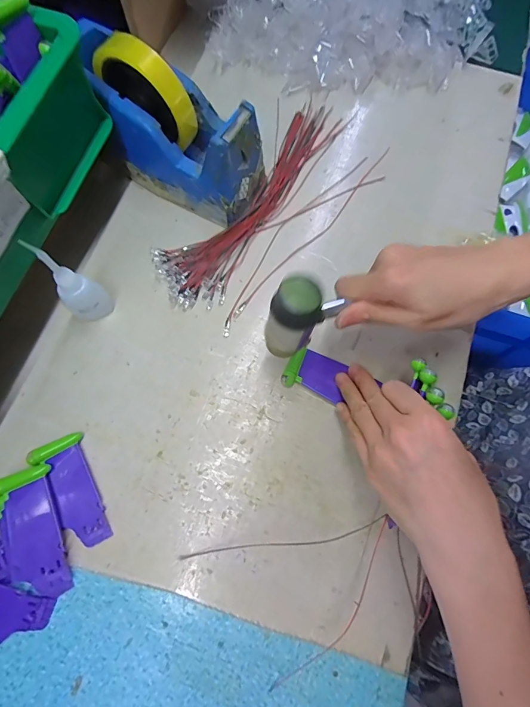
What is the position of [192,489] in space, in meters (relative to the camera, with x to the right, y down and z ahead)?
(-0.061, 0.115, 0.302)

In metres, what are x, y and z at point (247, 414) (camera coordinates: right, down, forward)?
(-0.016, 0.055, 0.322)

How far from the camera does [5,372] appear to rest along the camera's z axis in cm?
31.8

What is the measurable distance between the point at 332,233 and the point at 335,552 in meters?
0.299

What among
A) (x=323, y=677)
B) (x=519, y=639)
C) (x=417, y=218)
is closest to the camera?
(x=519, y=639)

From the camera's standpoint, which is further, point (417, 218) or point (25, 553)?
point (417, 218)

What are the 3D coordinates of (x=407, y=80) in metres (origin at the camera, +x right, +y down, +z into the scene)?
(0.171, -0.326, 0.430)

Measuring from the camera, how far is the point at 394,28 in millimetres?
427

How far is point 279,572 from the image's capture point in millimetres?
285

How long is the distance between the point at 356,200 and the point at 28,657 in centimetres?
49.1

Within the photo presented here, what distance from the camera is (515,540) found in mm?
293

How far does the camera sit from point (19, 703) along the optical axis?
0.254 m

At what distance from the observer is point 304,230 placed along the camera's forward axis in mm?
376

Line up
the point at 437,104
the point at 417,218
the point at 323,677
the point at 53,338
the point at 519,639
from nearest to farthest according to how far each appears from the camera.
the point at 519,639 → the point at 323,677 → the point at 53,338 → the point at 417,218 → the point at 437,104

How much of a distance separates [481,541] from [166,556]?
224 mm

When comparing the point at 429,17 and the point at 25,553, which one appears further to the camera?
the point at 429,17

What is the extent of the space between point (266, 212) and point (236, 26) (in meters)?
0.258

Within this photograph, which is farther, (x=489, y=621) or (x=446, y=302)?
(x=446, y=302)

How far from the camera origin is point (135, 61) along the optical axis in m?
0.287

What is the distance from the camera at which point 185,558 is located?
0.285 meters

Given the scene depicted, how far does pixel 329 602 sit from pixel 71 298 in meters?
0.322

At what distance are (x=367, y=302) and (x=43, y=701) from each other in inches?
14.41

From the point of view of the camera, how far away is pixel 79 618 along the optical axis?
27.1 centimetres
